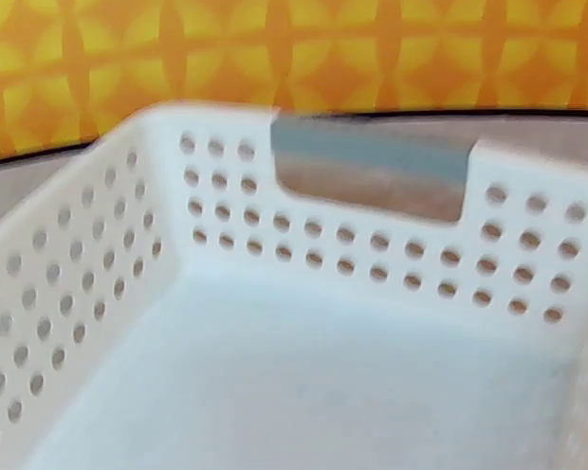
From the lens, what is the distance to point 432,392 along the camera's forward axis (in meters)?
0.232

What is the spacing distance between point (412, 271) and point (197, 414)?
0.102 m

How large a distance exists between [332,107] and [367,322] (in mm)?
237

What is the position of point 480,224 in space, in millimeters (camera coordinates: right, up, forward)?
(68, 5, 228)

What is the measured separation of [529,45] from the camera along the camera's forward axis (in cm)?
43.2

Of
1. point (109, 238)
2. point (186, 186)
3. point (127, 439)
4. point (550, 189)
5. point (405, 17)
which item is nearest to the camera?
point (550, 189)

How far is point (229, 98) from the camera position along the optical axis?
1.506 feet

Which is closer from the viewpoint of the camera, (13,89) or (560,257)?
(560,257)

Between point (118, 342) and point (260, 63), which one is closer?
point (118, 342)

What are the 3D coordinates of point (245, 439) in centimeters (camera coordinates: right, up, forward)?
(-1.9, -7.4, 22.5)

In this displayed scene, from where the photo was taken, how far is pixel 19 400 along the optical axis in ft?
0.722

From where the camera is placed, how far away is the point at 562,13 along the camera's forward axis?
16.38 inches

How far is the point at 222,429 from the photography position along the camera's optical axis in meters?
0.229

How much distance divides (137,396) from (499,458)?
0.142 meters

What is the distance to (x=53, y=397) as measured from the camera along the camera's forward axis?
237mm

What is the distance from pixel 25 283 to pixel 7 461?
0.067 m

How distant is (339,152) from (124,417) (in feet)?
0.435

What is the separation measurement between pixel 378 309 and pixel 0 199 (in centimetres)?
28.5

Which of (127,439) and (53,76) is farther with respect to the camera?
(53,76)

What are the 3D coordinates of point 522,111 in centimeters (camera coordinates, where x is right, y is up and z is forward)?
(17.1, 9.8, 46.2)

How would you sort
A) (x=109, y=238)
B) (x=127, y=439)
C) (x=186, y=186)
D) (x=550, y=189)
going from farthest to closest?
(x=186, y=186)
(x=109, y=238)
(x=127, y=439)
(x=550, y=189)

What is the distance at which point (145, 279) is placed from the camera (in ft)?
0.944

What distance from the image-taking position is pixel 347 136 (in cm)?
23.8
